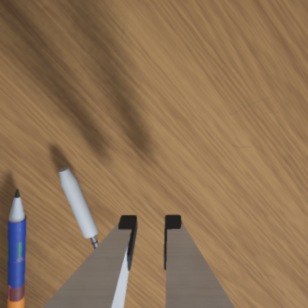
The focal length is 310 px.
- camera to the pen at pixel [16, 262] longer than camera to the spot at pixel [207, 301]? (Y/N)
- Y
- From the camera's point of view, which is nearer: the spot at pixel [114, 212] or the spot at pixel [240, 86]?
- the spot at pixel [240, 86]
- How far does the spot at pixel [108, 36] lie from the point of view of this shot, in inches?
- 5.5 inches
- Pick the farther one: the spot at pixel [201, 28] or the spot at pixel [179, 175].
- the spot at pixel [179, 175]
